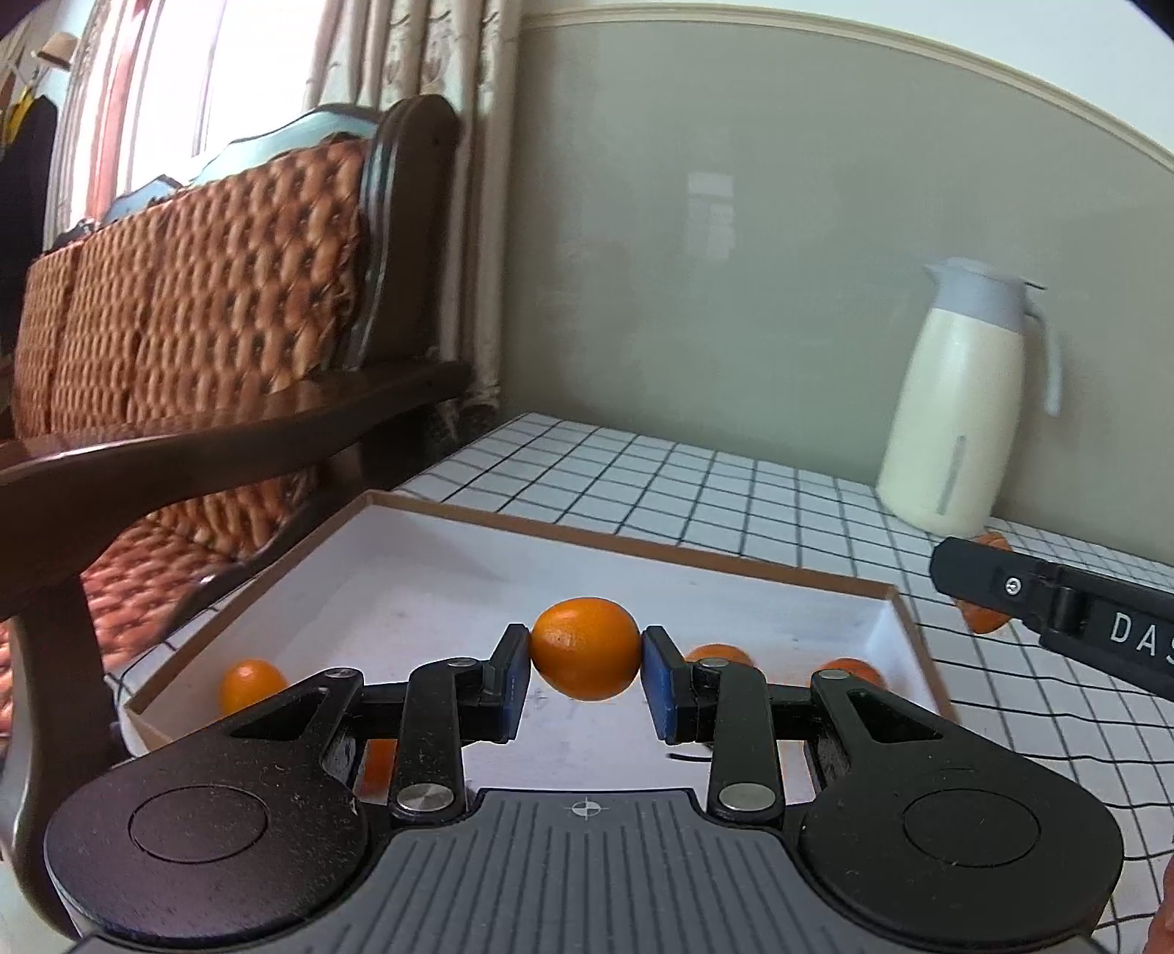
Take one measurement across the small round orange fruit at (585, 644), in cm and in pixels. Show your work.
Actual size ≈ 2.7 cm
Edges: (585, 597), (585, 700)
Size in pixels = 700 - 597 = 103 px
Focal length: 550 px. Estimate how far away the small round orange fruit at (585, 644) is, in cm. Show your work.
Depth = focal length · actual size / size in pixels = 550 · 2.7 / 103 = 14.4 cm
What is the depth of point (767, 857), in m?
0.049
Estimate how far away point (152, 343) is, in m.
0.614
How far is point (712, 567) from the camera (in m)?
0.298
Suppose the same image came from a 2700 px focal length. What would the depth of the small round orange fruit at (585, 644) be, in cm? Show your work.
Depth = focal length · actual size / size in pixels = 2700 · 2.7 / 103 = 70.8 cm
